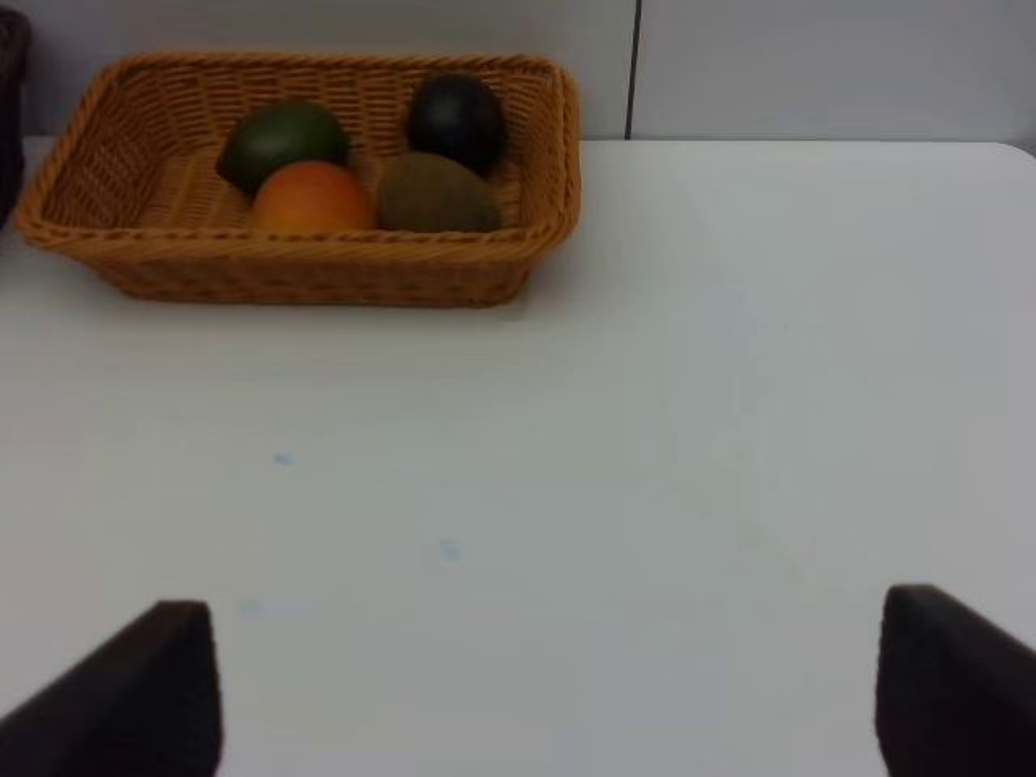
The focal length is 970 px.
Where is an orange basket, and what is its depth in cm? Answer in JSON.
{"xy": [309, 267], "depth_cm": 46.5}
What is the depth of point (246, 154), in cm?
51.0
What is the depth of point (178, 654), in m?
0.114
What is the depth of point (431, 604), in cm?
38.2
